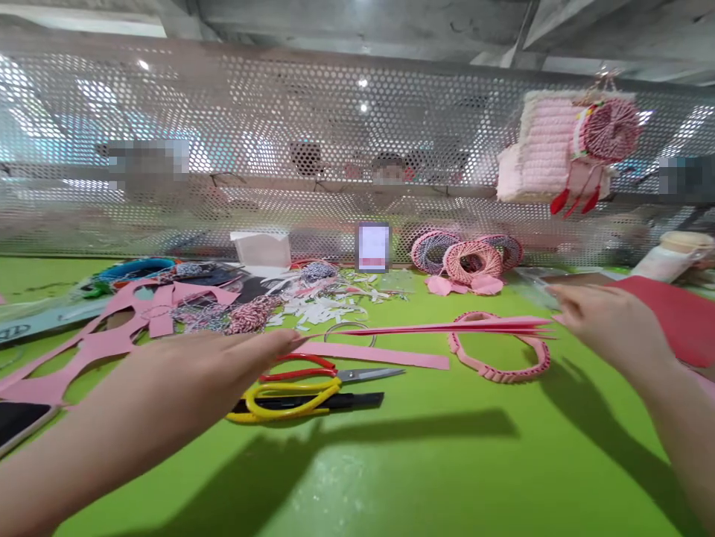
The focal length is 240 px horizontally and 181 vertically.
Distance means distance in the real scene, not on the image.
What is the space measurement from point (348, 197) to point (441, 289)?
0.807 m

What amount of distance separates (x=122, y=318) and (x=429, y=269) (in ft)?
1.992

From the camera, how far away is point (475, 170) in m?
0.494

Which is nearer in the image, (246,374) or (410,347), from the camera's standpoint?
(246,374)

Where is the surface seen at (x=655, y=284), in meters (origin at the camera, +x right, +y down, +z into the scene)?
(0.726, 0.051, 0.523)

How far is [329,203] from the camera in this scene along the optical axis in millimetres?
1112

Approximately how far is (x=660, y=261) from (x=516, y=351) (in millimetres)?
555

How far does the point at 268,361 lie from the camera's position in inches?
6.00

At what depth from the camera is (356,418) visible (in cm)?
27.6

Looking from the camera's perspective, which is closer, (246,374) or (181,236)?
(246,374)

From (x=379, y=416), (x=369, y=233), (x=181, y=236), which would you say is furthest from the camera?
(x=181, y=236)

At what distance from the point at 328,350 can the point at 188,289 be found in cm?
34.2

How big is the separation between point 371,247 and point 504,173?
13.18 inches

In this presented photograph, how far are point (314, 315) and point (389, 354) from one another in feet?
0.541

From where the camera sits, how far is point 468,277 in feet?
1.764

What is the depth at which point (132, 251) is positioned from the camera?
66.0cm

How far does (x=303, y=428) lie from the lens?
26.9 centimetres

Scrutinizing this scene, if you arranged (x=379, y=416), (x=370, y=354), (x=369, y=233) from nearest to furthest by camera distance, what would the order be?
(x=379, y=416)
(x=370, y=354)
(x=369, y=233)

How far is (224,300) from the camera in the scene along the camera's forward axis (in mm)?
489

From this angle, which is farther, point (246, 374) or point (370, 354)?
point (370, 354)

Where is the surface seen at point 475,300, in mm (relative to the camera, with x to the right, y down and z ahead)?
(259, 92, 496)

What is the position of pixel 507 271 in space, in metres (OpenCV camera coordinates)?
(0.395, 0.009, 0.591)

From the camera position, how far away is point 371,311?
459 millimetres
